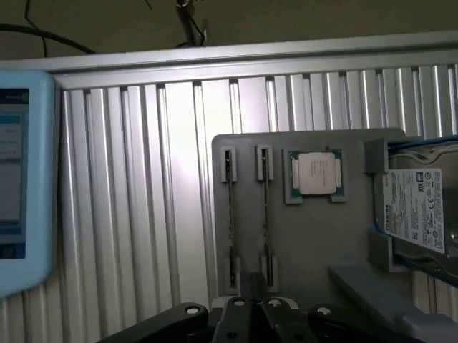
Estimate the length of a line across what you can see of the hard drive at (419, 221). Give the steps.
Real size ≈ 10.6 cm
Edge pixels: (419, 141), (419, 269)
Size in the image = 269 - 141 = 128 px
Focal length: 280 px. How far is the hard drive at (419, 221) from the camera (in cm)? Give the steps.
Depth = focal length · real size / size in the image = 280 · 10.6 / 128 = 23.2 cm
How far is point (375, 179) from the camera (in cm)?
28.7
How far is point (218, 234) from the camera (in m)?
0.295
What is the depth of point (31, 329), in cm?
29.9
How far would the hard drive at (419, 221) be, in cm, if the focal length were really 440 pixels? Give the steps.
Depth = focal length · real size / size in the image = 440 · 10.6 / 128 = 36.4 cm
